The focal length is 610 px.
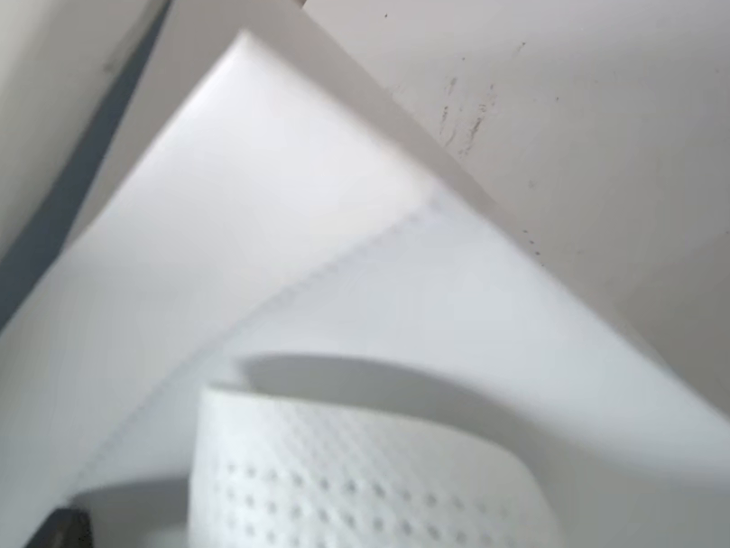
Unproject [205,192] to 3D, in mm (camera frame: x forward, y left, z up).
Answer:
(64, 18, 8)

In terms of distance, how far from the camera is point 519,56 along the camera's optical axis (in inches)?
16.07

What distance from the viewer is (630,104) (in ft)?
1.141

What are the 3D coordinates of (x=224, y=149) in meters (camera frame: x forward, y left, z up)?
(0.061, 0.015, 0.012)

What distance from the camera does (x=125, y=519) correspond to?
0.283 feet

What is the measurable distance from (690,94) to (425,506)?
31.9cm

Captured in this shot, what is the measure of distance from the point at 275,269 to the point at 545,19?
1.283 ft

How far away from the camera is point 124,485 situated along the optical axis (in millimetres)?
84

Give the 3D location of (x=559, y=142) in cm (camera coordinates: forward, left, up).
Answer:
(36.4, -10.3, 7.0)

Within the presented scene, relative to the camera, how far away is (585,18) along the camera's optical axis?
391 mm

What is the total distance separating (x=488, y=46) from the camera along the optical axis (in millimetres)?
430

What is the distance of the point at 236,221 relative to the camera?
66 millimetres

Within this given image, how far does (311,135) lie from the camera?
62mm

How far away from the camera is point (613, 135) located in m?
0.346
